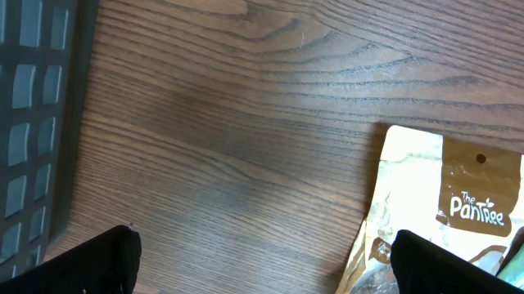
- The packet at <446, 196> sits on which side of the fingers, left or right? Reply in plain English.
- Right, no doubt.
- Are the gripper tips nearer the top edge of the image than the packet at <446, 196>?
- No.
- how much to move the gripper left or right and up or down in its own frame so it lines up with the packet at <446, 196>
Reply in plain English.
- Shift 13.3 cm to the right and 4.3 cm down.
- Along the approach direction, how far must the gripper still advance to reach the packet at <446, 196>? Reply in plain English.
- Still 8.5 cm.
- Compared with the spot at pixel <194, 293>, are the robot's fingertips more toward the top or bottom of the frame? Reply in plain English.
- The robot's fingertips are closer to the top edge than the spot at pixel <194, 293>.
